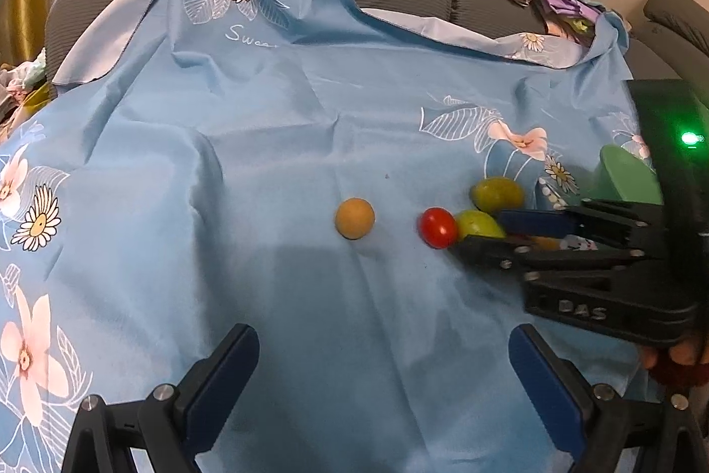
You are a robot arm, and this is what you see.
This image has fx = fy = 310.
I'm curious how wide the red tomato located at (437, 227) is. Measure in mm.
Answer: Maybe 27 mm.
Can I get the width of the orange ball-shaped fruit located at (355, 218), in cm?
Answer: Around 2.7 cm across.
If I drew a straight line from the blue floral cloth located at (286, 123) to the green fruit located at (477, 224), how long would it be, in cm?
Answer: Close to 15.9 cm.
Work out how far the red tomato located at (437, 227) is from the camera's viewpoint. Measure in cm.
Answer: 20.7 cm.
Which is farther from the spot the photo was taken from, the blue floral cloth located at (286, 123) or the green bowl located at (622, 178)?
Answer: The green bowl is the more distant one.
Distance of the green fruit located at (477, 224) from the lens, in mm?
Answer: I'd say 207 mm.
